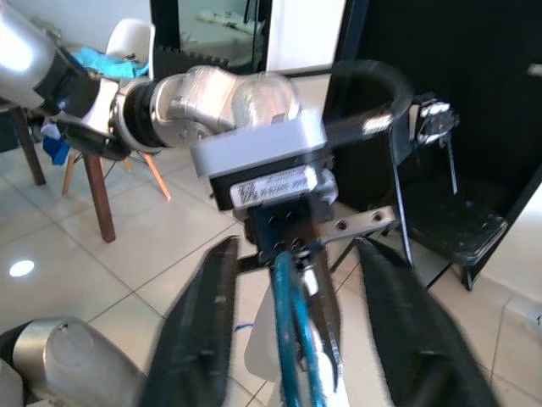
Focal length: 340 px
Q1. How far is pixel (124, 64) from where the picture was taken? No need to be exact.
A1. Around 1.20 meters.

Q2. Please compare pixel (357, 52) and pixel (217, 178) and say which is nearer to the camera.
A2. Pixel (217, 178).

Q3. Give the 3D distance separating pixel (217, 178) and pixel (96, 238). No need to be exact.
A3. Around 1.33 meters.

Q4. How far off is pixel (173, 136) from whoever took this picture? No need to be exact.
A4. Around 0.29 meters.

